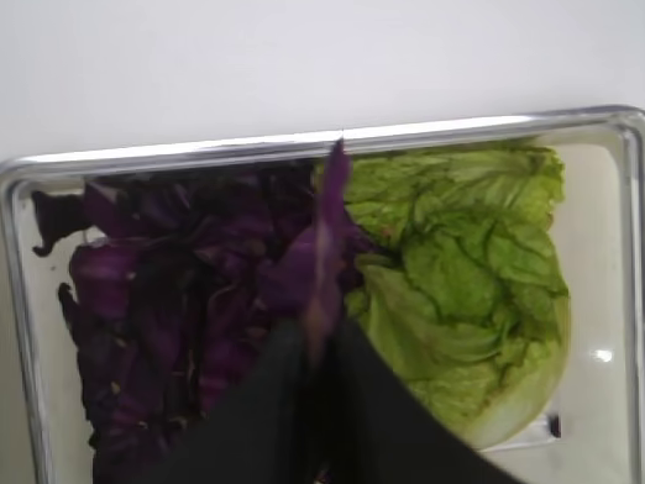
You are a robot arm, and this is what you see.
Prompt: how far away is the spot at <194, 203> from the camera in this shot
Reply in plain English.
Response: Roughly 19.6 cm from the viewpoint.

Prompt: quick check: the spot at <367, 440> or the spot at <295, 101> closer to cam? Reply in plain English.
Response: The spot at <367, 440> is closer to the camera.

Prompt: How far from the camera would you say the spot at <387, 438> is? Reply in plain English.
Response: The spot at <387, 438> sits about 7.6 cm away.

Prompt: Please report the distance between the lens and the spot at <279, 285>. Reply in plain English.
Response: The spot at <279, 285> sits about 20.6 cm away.

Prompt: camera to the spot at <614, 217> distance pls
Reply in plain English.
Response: It's roughly 23.6 cm from the lens.

